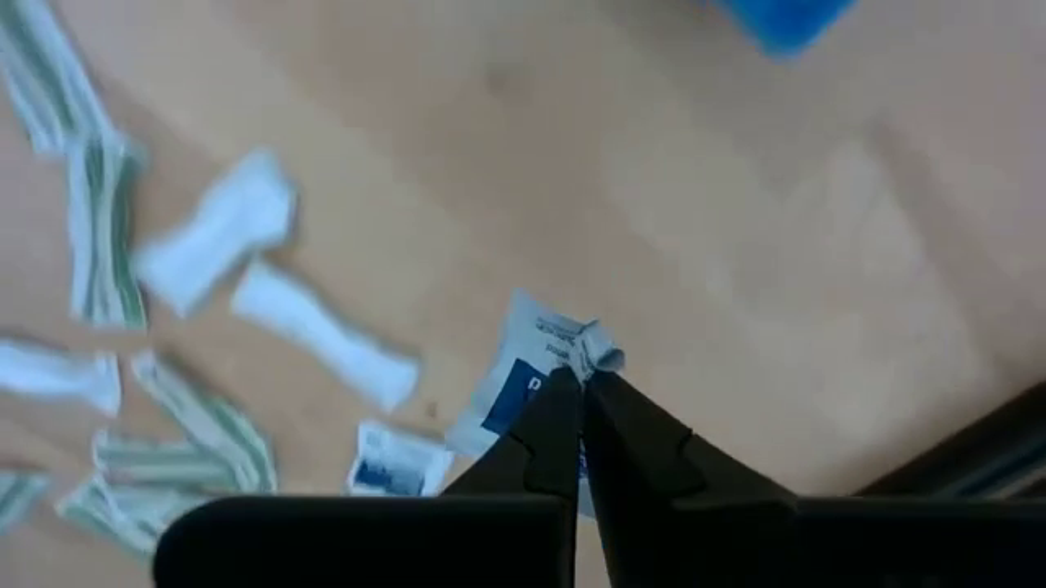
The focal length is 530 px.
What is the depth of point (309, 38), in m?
0.19
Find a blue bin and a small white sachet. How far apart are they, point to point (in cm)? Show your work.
Blue bin: pixel (793, 25), depth ≈ 13.2 cm
Small white sachet: pixel (273, 301), depth ≈ 23.2 cm
Gap across the image ≈ 19.1 cm
Depth gap = 23.2 − 13.2 = 10.0 cm
Straight-line distance = √(gap across the image² + depth gap²) = √(19.1² + 10.0²) = 21.6 cm
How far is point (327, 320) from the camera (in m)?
0.23
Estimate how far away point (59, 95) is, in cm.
19.7
